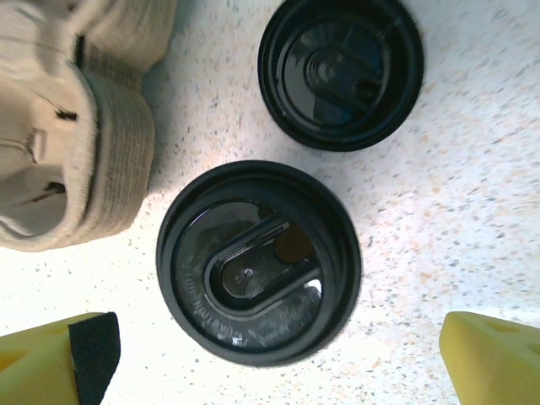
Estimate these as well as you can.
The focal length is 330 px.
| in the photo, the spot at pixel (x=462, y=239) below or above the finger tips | Above |
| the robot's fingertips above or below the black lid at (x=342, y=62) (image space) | Below |
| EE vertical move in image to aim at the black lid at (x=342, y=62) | Up |
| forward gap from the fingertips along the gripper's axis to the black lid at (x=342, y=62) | 14cm |
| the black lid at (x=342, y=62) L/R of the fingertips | Right |
